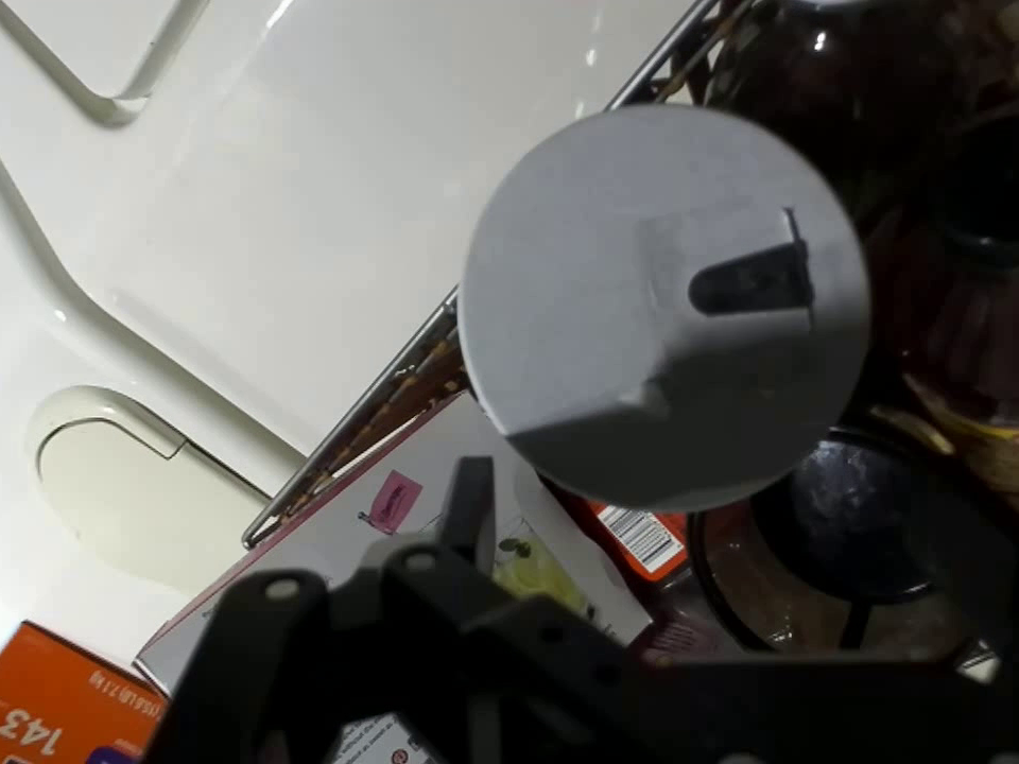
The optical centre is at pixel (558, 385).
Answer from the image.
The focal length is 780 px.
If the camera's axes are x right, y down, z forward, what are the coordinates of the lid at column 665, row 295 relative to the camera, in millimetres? 21, -19, 158
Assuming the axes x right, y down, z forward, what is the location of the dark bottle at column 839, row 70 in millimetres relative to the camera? 62, -71, 174
